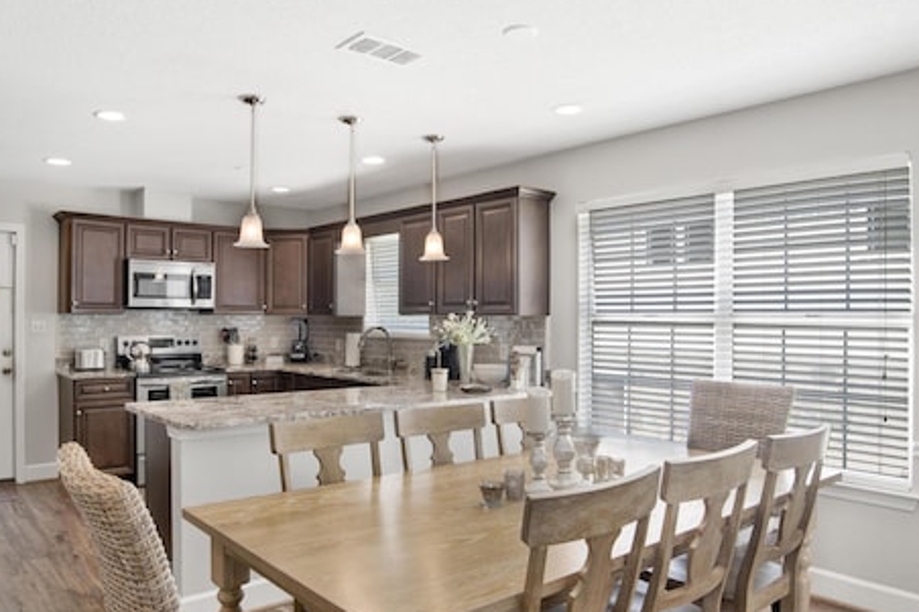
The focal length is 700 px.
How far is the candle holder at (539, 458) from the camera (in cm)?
240.2
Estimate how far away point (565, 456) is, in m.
2.45
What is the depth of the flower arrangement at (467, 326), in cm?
469.1
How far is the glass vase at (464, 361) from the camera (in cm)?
476.2
